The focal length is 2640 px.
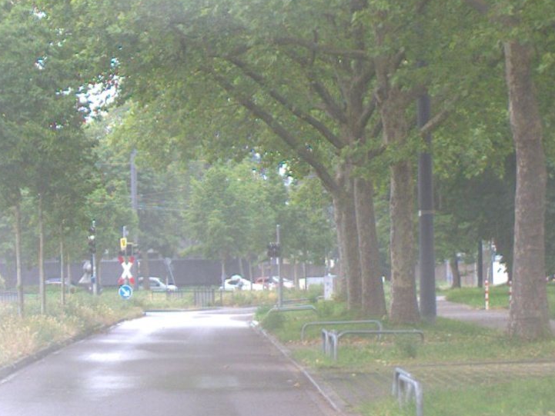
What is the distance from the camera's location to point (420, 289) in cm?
5442

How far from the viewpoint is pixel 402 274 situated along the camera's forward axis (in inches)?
2550

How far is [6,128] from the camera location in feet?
131

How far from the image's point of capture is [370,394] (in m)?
31.2

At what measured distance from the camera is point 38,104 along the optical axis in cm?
4788

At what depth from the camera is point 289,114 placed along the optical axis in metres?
72.1
